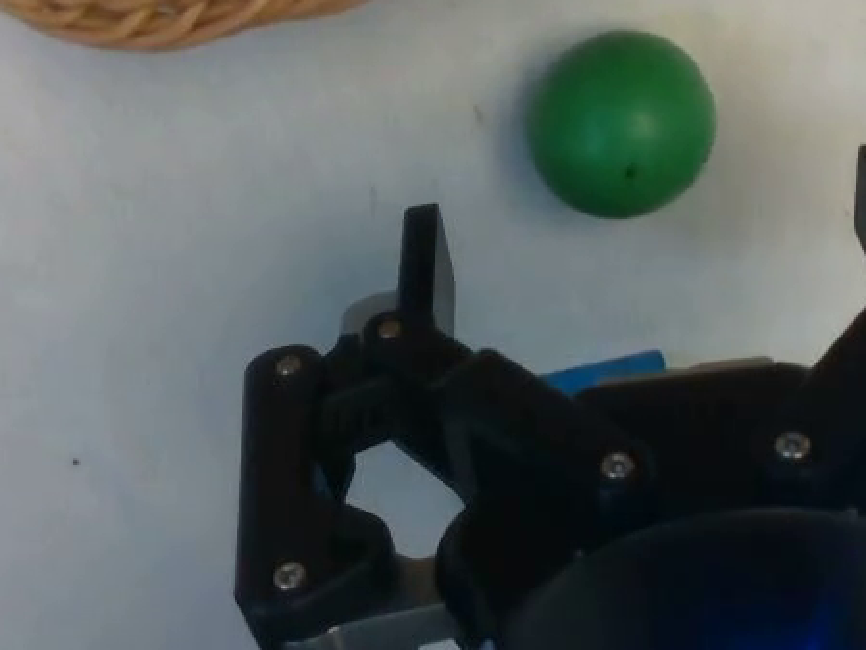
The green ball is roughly 1.7 in across.
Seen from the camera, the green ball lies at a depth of 10.1 in.
